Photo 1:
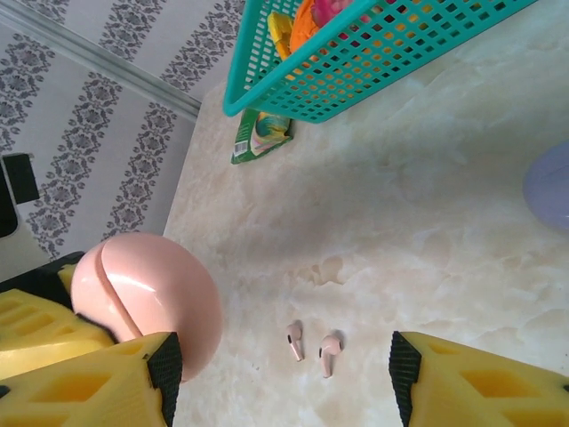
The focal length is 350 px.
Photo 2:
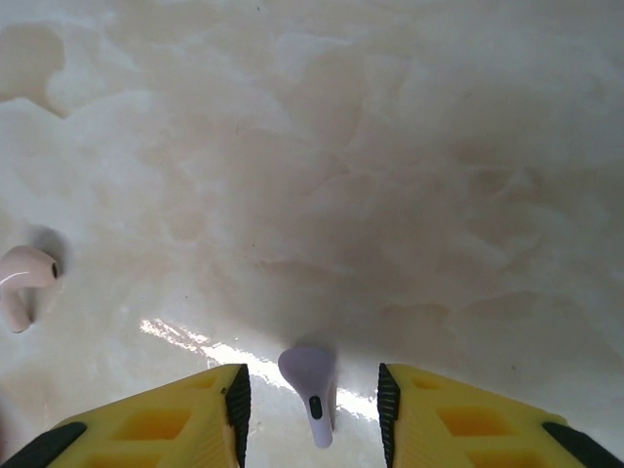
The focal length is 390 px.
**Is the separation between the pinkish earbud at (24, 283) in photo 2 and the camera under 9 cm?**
No

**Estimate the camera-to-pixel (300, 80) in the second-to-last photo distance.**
31.5 cm

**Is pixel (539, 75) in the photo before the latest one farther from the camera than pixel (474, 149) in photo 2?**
Yes

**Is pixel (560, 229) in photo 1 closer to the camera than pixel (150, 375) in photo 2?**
No

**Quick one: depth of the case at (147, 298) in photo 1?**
9.5 cm

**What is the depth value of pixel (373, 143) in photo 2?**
10.7 cm

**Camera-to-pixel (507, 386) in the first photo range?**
6.9 cm

